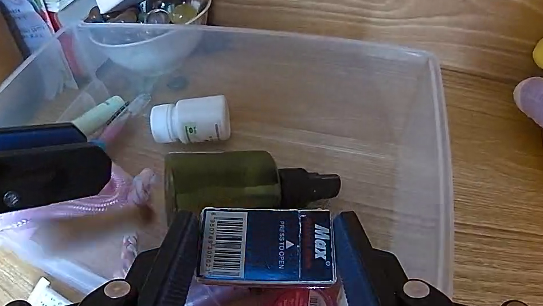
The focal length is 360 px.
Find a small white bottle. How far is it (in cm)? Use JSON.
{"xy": [191, 120], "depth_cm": 21.8}
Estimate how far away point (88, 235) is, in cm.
19.2
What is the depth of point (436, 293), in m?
0.071
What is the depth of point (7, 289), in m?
0.168
